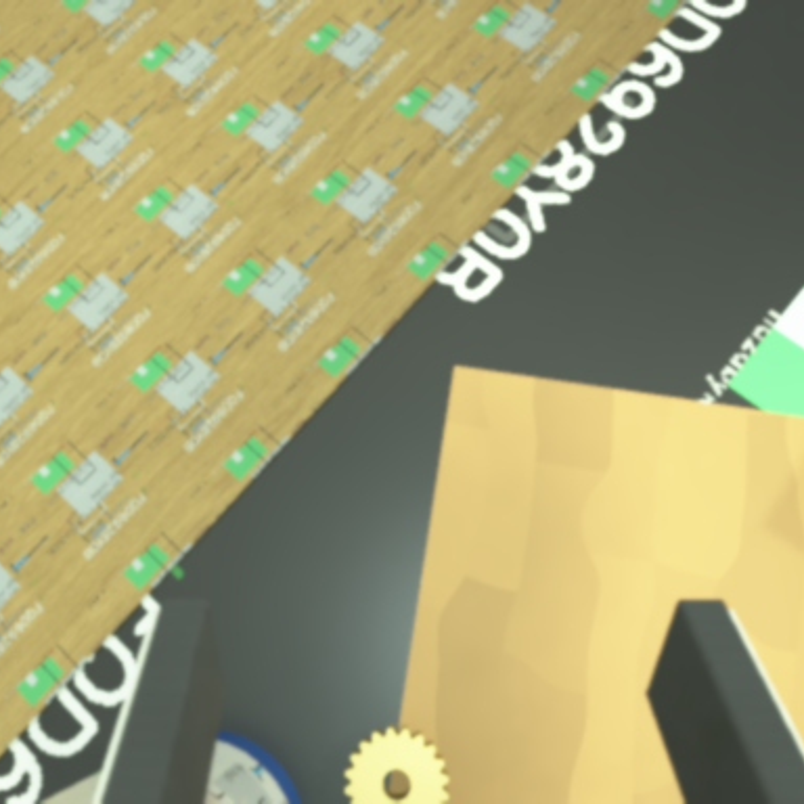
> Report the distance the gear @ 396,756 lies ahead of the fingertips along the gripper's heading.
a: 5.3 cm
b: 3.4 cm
a
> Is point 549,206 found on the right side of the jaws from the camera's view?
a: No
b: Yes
b
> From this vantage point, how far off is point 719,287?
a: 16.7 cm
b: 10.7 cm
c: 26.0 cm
c
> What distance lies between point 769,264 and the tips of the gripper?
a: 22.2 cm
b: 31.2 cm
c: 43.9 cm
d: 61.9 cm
a
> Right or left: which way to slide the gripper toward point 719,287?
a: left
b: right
b
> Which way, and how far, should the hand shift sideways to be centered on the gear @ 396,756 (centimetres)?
Left: 0.2 cm
